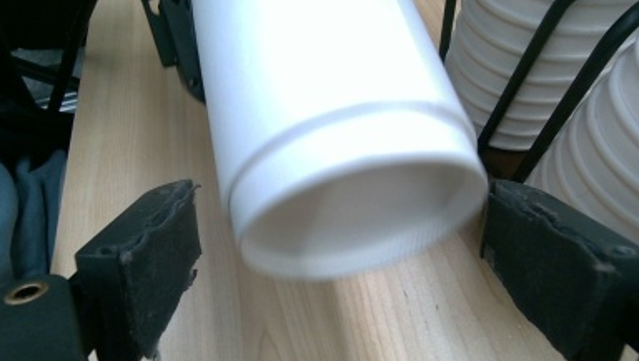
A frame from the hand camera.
Question: Check whether the distance from the camera to point (173, 75) exceeds 0.13 meters.
a: No
b: Yes
Answer: b

Question: Distance of point (85, 69) from the lens?
a: 0.32 meters
b: 0.48 meters
Answer: a

Question: Please tell me whether point (373, 355) or point (117, 82) is farther from the camera.
a: point (117, 82)
b: point (373, 355)
Answer: a

Question: I want to know how far point (561, 108) is from point (173, 75).
a: 0.28 meters
b: 0.19 meters
Answer: a

